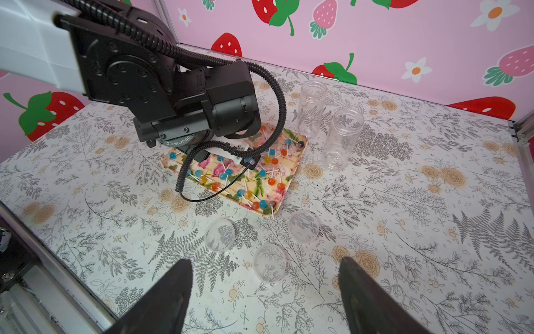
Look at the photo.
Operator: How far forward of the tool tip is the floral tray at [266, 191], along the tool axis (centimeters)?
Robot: 26
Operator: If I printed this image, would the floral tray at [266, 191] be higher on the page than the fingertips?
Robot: yes
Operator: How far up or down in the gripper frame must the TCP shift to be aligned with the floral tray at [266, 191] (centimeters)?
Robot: 13 down
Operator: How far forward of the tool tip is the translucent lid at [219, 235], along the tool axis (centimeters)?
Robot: 19
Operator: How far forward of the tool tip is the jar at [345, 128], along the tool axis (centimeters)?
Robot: 27
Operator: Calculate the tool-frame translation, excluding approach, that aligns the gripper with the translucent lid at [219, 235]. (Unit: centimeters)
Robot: 8 left, then 18 down
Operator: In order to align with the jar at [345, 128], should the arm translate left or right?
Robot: right
